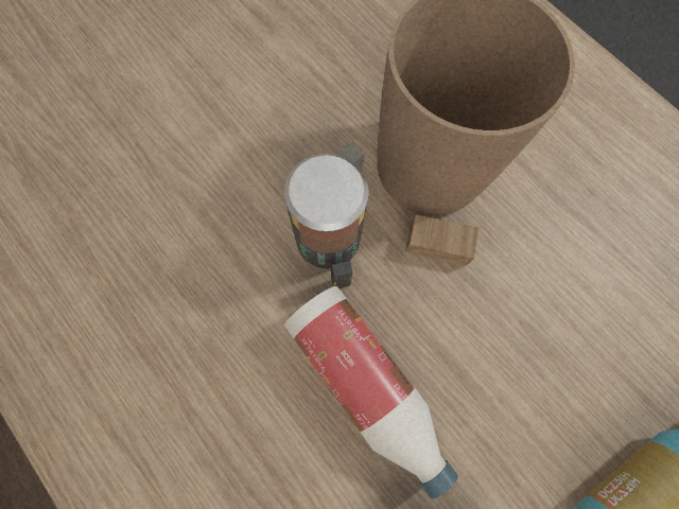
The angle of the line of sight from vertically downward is 16°.
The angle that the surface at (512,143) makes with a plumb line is 1°.
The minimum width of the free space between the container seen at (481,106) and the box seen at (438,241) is 0.01 meters.
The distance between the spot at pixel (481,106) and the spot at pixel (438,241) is 0.15 meters.
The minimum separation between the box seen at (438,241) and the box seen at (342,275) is 0.06 meters.
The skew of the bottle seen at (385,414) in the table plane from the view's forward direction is 40°.
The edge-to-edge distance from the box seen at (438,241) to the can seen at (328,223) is 0.05 meters.
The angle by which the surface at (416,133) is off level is 89°.
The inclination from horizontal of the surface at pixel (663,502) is 11°.
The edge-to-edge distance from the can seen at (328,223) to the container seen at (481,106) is 0.04 meters.
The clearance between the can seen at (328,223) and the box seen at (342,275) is 0.01 meters.
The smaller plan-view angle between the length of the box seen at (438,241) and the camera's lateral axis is 13°.
